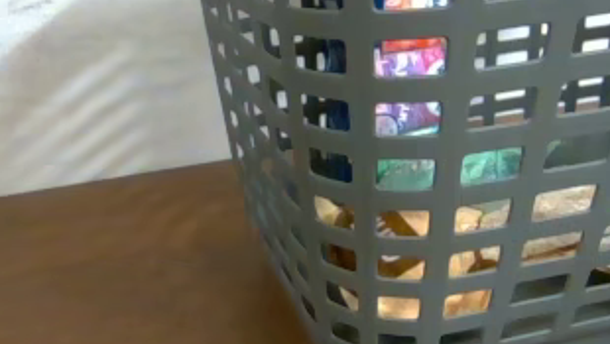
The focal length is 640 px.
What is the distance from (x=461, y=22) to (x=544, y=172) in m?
0.08

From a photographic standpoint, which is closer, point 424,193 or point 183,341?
point 424,193

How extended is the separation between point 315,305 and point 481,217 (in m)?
0.09

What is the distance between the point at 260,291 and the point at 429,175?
0.21 meters

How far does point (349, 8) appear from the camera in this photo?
8.50 inches

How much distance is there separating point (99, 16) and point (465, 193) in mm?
408

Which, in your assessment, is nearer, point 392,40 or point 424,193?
point 392,40

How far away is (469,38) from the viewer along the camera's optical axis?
0.22 metres

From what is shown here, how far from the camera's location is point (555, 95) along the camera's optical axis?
9.60 inches

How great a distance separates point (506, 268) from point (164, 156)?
0.40 metres

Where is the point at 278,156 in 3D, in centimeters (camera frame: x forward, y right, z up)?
(29.9, -1.3, 0.7)

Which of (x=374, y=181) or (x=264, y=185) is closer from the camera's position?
(x=374, y=181)

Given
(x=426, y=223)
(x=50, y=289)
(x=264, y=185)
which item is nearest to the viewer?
(x=426, y=223)

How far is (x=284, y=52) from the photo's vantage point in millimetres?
248

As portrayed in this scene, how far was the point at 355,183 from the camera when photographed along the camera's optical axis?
257 mm

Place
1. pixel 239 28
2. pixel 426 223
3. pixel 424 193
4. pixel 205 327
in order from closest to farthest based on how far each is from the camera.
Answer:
pixel 424 193 < pixel 426 223 < pixel 239 28 < pixel 205 327

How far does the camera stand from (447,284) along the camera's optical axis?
280 mm

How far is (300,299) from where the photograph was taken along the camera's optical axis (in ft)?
1.17

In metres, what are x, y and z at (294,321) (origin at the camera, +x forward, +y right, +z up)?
(0.400, -0.007, -0.094)

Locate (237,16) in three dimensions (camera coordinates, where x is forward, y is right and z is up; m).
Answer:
(0.300, -0.032, 0.071)

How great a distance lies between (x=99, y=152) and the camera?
0.60m

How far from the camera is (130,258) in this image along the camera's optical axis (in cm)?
47.1

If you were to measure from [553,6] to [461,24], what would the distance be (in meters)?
0.03
